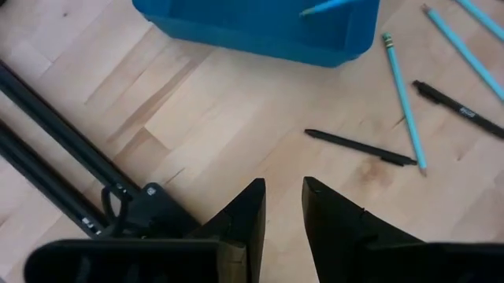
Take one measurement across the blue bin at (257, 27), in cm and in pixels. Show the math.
True span ≈ 23.5 cm
Opposite edges: (167, 33), (373, 33)
Span in the image = 373 - 167 = 206 px
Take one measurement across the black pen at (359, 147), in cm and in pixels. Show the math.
True span ≈ 14.6 cm
Opposite edges: (305, 132), (415, 164)
Span in the image = √((415 - 305)² + (164 - 132)²) = 115 px
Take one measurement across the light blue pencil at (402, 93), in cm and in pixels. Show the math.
True span ≈ 19.0 cm
Opposite edges: (385, 33), (425, 175)
Span in the image = √((425 - 385)² + (175 - 33)²) = 148 px
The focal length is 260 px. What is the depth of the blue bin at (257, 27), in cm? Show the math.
Distance = focal length × true span / span in the image = 260 × 23.5 / 206 = 29.7 cm
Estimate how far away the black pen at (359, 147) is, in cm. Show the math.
Distance = focal length × true span / span in the image = 260 × 14.6 / 115 = 33.0 cm
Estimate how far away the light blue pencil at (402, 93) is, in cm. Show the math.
Distance = focal length × true span / span in the image = 260 × 19.0 / 148 = 33.4 cm
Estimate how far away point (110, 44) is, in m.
0.327
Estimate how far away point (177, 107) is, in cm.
32.5
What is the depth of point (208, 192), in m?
0.322
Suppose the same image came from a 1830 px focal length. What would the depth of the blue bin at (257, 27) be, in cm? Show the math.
Distance = focal length × true span / span in the image = 1830 × 23.5 / 206 = 208.8 cm
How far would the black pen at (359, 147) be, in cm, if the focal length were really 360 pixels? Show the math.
Distance = focal length × true span / span in the image = 360 × 14.6 / 115 = 45.7 cm
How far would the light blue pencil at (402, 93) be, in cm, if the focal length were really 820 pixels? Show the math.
Distance = focal length × true span / span in the image = 820 × 19.0 / 148 = 105.3 cm
